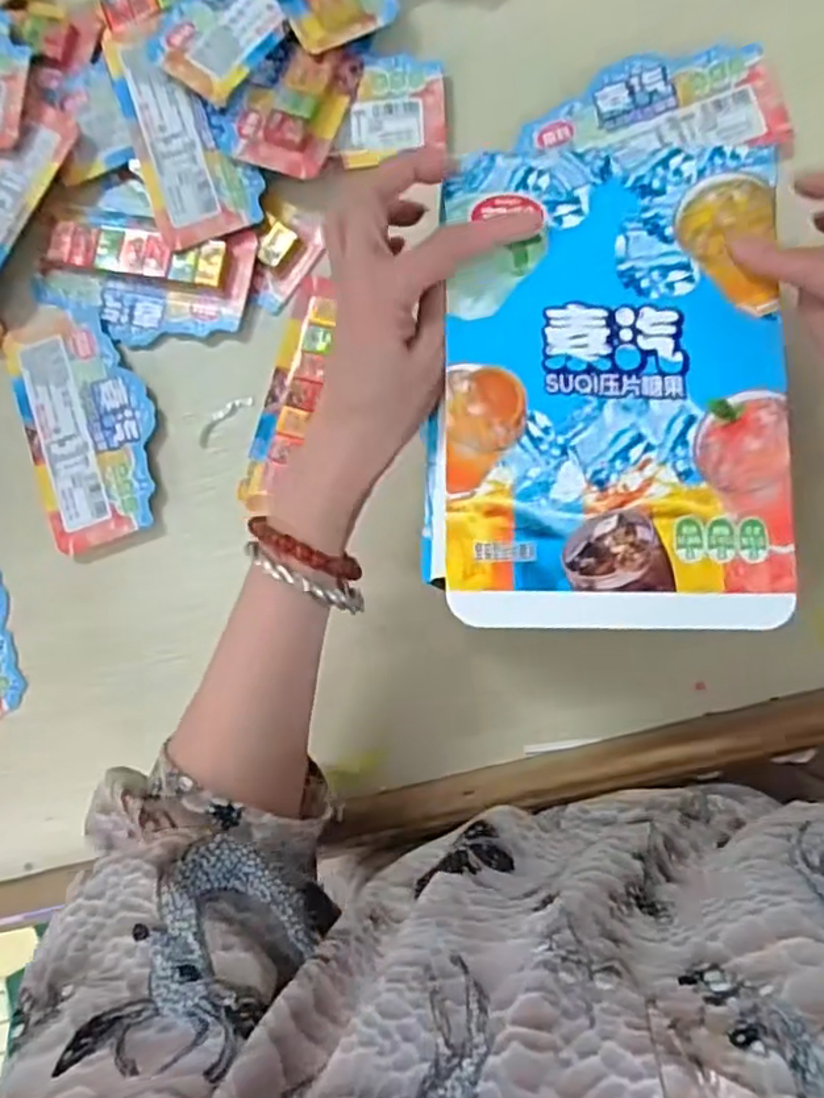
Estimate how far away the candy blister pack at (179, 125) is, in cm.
45.0
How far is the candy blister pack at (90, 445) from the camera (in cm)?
45.4
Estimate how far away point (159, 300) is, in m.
0.451
